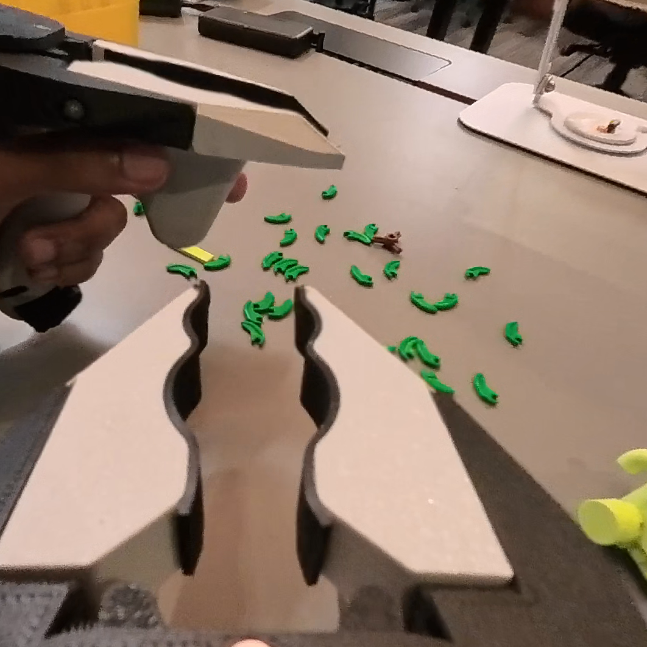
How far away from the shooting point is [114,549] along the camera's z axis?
0.200ft

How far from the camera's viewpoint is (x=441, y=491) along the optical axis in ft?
0.251

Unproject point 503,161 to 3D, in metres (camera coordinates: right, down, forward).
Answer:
(0.151, -0.141, 0.458)

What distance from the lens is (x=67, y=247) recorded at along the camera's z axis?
0.600 feet

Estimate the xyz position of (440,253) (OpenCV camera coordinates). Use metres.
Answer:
(0.074, -0.047, 0.343)

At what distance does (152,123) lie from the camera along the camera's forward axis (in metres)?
0.150

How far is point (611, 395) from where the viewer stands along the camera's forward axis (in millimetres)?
277

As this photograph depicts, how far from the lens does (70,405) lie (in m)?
0.083

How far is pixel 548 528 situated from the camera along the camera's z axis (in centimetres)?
7.3

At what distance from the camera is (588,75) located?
295.1cm

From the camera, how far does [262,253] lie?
0.311 metres
